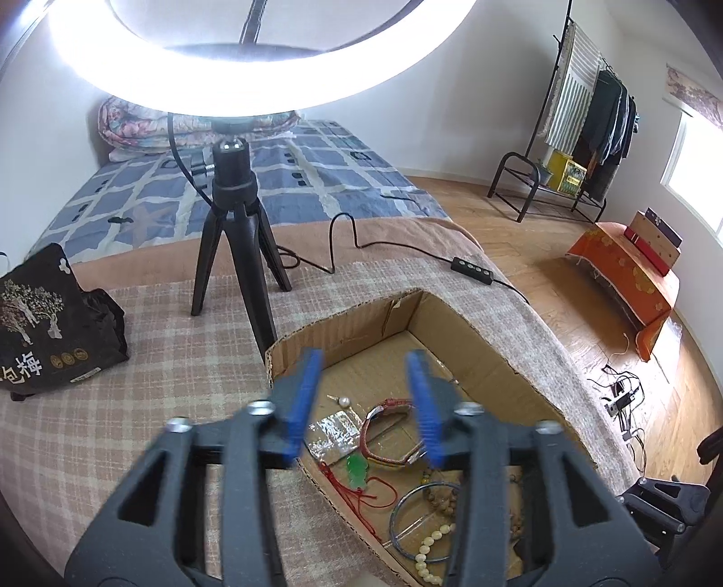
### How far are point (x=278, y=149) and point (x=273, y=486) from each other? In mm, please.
roughly 831 millimeters

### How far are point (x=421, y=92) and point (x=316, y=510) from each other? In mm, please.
roughly 1740 millimeters

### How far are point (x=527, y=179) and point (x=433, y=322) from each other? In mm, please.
roughly 1707 millimeters

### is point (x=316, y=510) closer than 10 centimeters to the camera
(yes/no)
no

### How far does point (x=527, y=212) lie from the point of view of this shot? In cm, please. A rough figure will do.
roughly 161 centimeters

